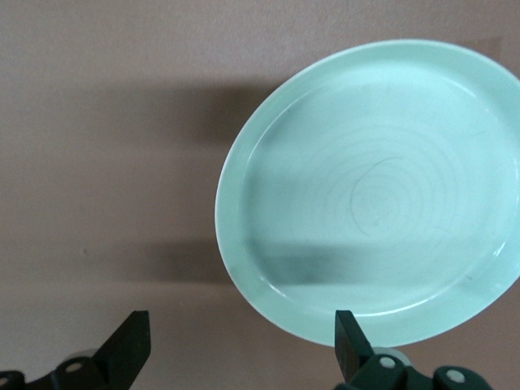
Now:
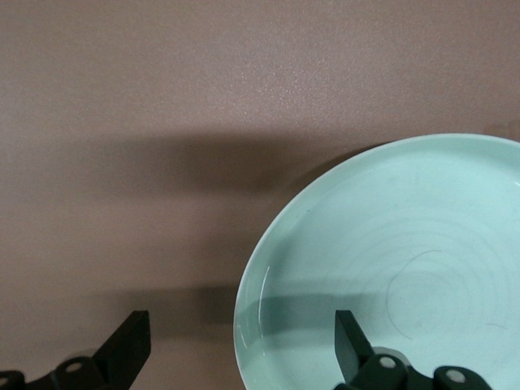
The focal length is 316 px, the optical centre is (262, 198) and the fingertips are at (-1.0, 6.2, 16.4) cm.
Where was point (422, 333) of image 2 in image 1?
[379, 231]
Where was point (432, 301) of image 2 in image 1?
[390, 203]
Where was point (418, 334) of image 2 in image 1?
[375, 232]
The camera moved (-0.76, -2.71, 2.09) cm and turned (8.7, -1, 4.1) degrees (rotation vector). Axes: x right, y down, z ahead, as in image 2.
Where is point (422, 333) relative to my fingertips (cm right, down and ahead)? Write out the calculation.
Match in image 1: (379, 231)
Lens distortion: small
With the camera's turn undone = (379, 231) rotated by (-8.7, 1, -4.1) degrees = (392, 272)
Disparity in y = 272 - 333 = -61 px
Pixels from centre = 272 - 198 = 74 px
Depth = (focal length * move down - pixels from centre * move ahead) / disparity = (316 * (-2.71) - 74 * 2.09) / (-61) = (-856.36 - 154.66) / (-61) = -1011.02 / (-61) = 16.6 cm
Right of the camera = (x - centre x) * depth / focal length = (422 - 262) * 16.6 / 316 = 8.4 cm
Down from the camera = (y - centre y) * depth / focal length = (333 - 198) * 16.6 / 316 = 7.1 cm
Offset = (right, down, depth) - fingertips = (8.4, 7.1, 16.6) - (-1.0, 6.2, 16.4) = (9.4, 0.9, 0.2) cm
Between the fingers? no
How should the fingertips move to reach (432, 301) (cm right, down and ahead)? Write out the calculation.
Match in image 1: (390, 203)
Lens distortion: small
With the camera's turn undone = (390, 203) rotated by (-8.7, 1, -4.1) degrees = (400, 242)
Disparity in y = 242 - 301 = -59 px
Pixels from centre = 242 - 198 = 44 px
Depth = (focal length * move down - pixels from centre * move ahead) / disparity = (316 * (-2.71) - 44 * 2.09) / (-59) = (-856.36 - 91.96) / (-59) = -948.32 / (-59) = 16.1 cm
Right of the camera = (x - centre x) * depth / focal length = (432 - 262) * 16.1 / 316 = 8.7 cm
Down from the camera = (y - centre y) * depth / focal length = (301 - 198) * 16.1 / 316 = 5.2 cm
Offset = (right, down, depth) - fingertips = (8.7, 5.2, 16.1) - (-1.0, 6.2, 16.4) = (9.7, -1.0, -0.3) cm
Between the fingers? no
